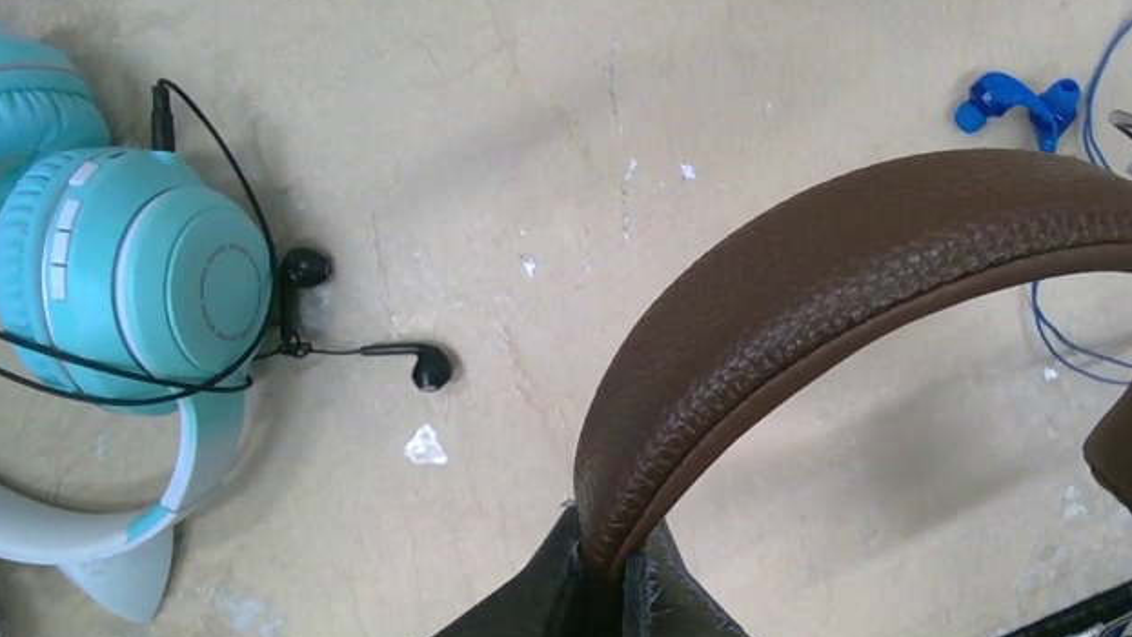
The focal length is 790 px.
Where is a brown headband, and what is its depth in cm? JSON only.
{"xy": [938, 228], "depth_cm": 10.1}
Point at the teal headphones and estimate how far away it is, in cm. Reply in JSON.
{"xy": [128, 255], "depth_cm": 23.4}
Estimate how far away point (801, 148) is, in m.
0.298
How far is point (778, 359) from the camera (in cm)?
9.9
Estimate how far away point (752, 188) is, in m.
0.301
